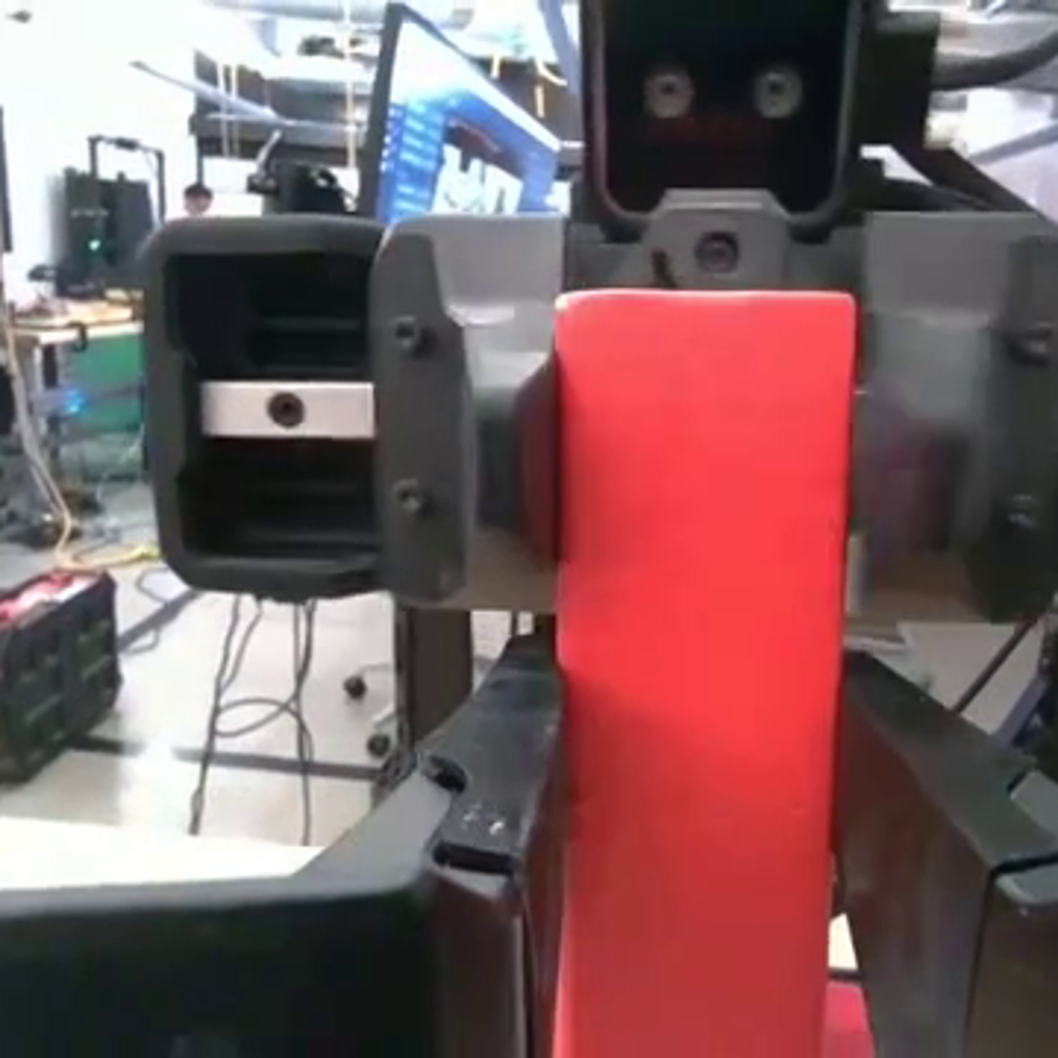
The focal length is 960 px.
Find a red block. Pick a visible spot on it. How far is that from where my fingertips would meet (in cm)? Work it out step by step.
Where the fingertips would meet: pixel (710, 704), depth ≈ 11.0 cm
Red block: pixel (709, 377), depth ≈ 9.8 cm
Forward = object depth − fingertip depth = 9.8 − 11.0 = -1.2 cm
Right of the fingertips ≈ -0.1 cm
Down from the fingertips ≈ -3.6 cm
Total distance = √(forward² + right² + down²) = √((-1.2)² + (-0.1)² + (-3.6)²) = 3.8 cm
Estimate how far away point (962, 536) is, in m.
0.107
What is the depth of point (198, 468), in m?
0.156
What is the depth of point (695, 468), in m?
0.099
